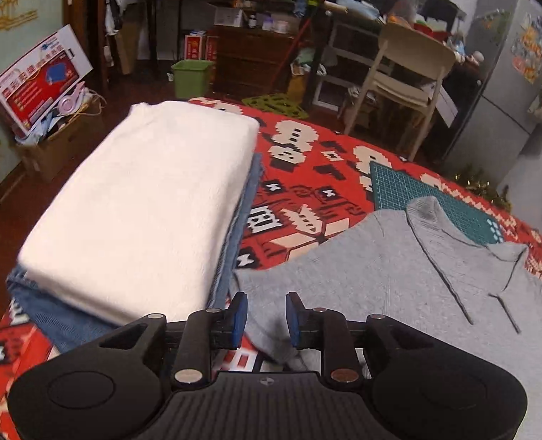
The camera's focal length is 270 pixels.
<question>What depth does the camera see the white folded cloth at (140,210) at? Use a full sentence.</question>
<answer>Measured from the camera, the white folded cloth at (140,210) is 155 millimetres away.</answer>
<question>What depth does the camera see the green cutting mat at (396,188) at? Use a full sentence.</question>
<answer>Measured from the camera, the green cutting mat at (396,188) is 352 millimetres away.</answer>
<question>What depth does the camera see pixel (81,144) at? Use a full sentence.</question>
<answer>Measured from the camera, pixel (81,144) is 1032 millimetres away.</answer>
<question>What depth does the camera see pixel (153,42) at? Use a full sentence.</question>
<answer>Measured from the camera, pixel (153,42) is 1517 millimetres away.</answer>
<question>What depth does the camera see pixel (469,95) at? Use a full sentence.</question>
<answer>Measured from the camera, pixel (469,95) is 1086 millimetres away.</answer>
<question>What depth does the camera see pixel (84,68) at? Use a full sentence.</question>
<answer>Measured from the camera, pixel (84,68) is 933 millimetres away.</answer>
